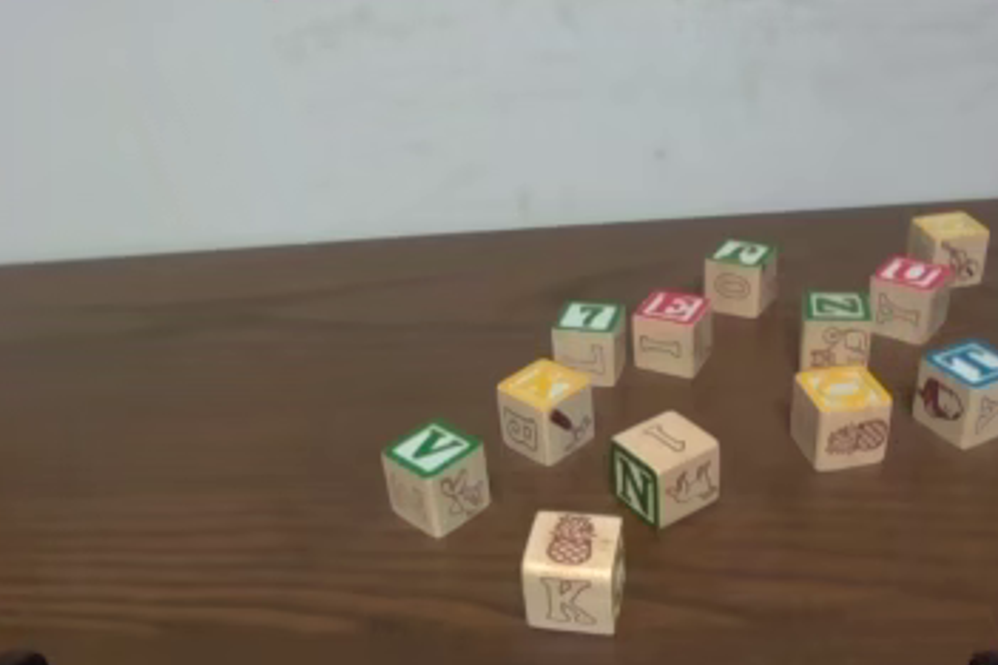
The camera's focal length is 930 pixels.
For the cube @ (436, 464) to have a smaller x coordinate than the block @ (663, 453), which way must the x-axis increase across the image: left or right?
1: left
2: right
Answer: 2
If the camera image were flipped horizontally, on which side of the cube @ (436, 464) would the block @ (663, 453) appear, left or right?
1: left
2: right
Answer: 1
